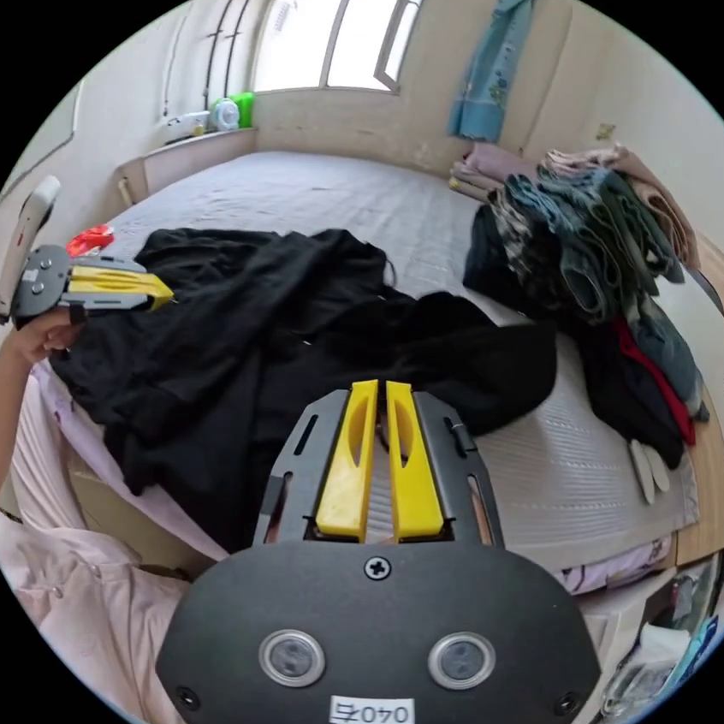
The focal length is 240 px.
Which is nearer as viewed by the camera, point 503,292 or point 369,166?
point 503,292

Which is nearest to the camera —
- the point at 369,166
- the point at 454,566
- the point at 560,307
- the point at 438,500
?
the point at 454,566

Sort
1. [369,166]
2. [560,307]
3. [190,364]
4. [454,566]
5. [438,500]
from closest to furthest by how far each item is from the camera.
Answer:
1. [454,566]
2. [438,500]
3. [190,364]
4. [560,307]
5. [369,166]

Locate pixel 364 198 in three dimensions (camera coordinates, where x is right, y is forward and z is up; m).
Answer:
(-0.002, 0.812, 0.630)

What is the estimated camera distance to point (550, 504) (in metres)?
0.222

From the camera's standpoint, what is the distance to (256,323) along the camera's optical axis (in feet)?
1.017

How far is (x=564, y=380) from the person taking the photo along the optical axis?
36.6cm

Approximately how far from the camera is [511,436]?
0.281 metres

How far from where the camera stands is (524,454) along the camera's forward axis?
0.869 ft

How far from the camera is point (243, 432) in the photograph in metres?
0.222

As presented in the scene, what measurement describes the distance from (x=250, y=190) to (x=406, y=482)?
117.6 cm

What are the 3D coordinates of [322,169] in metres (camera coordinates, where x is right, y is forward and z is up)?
(-0.246, 1.126, 1.110)

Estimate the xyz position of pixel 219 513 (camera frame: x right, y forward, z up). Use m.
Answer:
(-0.140, 0.177, -0.140)

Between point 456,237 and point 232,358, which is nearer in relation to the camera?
point 232,358

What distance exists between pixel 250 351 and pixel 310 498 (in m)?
0.270

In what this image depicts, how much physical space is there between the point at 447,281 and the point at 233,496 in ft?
1.770

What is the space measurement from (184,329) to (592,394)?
713 mm

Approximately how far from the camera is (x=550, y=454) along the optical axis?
267 millimetres

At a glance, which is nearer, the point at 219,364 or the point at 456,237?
the point at 219,364

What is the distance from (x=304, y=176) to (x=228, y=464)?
1.303m

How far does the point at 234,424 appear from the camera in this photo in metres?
0.226

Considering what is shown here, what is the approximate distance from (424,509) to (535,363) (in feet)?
0.846

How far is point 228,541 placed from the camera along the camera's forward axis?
0.174 meters
